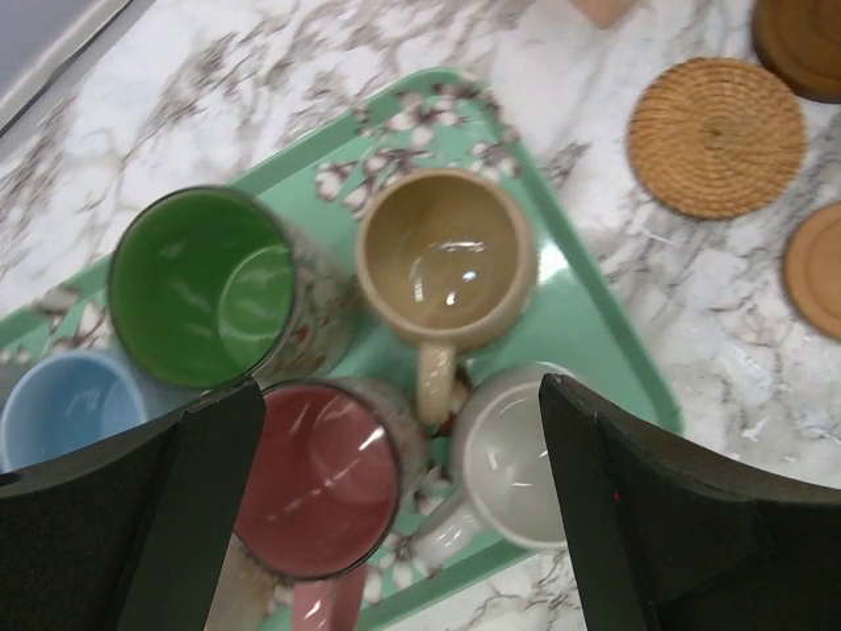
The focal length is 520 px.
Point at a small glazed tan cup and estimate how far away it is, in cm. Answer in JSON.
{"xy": [444, 242], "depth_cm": 32.8}
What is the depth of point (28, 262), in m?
0.396
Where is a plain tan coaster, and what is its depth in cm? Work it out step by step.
Pixel: (716, 132)
Edge pixels: (628, 138), (806, 138)
Apparent size = 806 − 628 = 178 px
True size ≈ 10.8 cm
Depth = focal length × true size / apparent size = 520 × 10.8 / 178 = 31.6 cm
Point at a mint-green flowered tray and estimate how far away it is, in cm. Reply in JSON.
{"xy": [436, 118], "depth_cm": 35.5}
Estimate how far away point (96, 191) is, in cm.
39.3
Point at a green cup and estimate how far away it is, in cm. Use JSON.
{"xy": [224, 292], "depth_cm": 34.4}
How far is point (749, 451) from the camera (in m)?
0.312
